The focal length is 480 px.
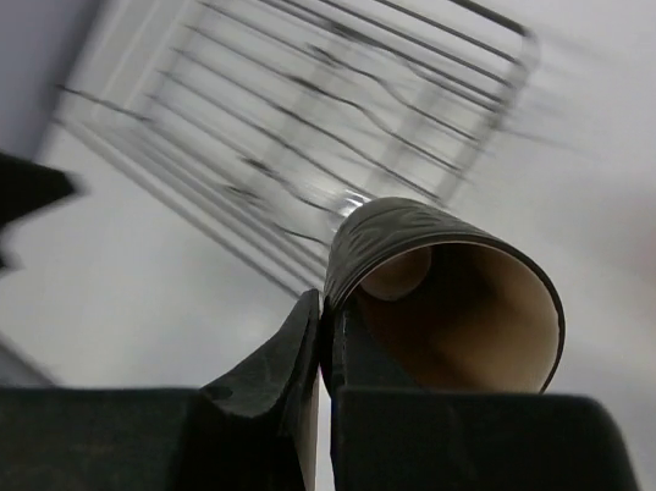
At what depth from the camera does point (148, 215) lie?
1.848ft

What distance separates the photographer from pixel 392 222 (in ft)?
0.519

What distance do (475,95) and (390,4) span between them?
5.28 inches

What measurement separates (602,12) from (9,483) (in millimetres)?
509

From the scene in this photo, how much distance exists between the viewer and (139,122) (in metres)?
0.583

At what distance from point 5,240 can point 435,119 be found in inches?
22.64

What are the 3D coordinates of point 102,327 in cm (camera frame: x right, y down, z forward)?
(-26.4, 9.6, 57.0)

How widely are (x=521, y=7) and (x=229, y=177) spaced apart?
13.22 inches

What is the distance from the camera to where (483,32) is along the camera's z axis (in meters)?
0.445

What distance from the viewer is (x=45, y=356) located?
1.962ft

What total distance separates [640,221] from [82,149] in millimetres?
621

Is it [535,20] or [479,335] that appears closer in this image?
[479,335]

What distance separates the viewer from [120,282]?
0.568 m

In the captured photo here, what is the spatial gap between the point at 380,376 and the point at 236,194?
46.1cm

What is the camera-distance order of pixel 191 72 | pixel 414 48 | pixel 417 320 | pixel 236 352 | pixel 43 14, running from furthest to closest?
1. pixel 43 14
2. pixel 191 72
3. pixel 236 352
4. pixel 414 48
5. pixel 417 320

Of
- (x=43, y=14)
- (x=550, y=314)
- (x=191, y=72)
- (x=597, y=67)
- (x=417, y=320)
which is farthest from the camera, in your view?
(x=43, y=14)

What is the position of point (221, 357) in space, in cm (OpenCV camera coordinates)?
(-11.1, 11.7, 50.7)

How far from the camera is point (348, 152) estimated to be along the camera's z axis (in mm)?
480

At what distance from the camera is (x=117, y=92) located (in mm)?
603

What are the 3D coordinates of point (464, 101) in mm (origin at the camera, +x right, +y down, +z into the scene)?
(129, -135, 444)

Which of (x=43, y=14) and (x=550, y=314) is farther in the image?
(x=43, y=14)

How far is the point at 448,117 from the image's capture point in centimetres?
44.8

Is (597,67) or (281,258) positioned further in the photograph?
(281,258)
